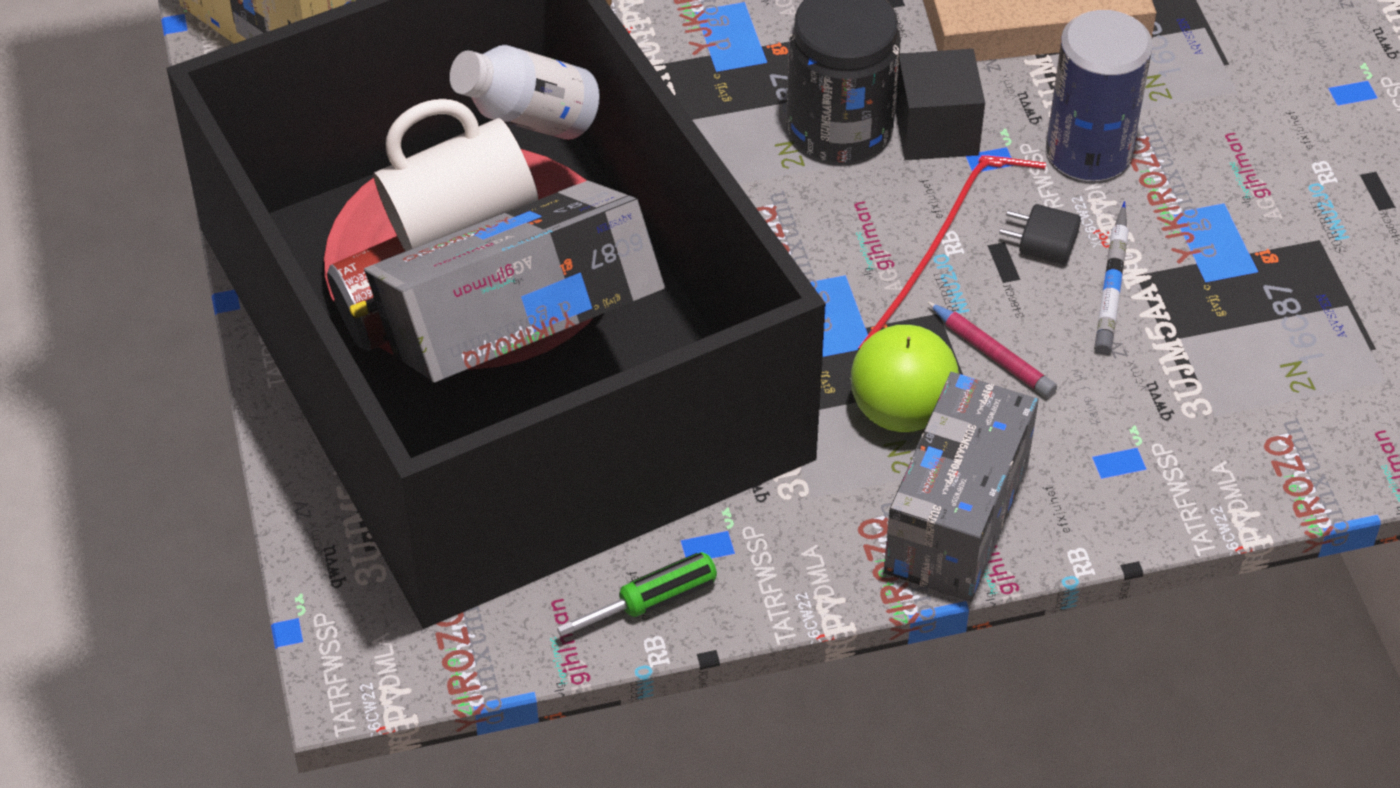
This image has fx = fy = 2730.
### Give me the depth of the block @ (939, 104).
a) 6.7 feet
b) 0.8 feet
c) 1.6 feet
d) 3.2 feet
a)

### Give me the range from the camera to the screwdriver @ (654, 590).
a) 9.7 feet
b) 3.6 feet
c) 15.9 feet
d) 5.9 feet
d)

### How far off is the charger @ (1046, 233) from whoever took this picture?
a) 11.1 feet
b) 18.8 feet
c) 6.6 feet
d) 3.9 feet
c)

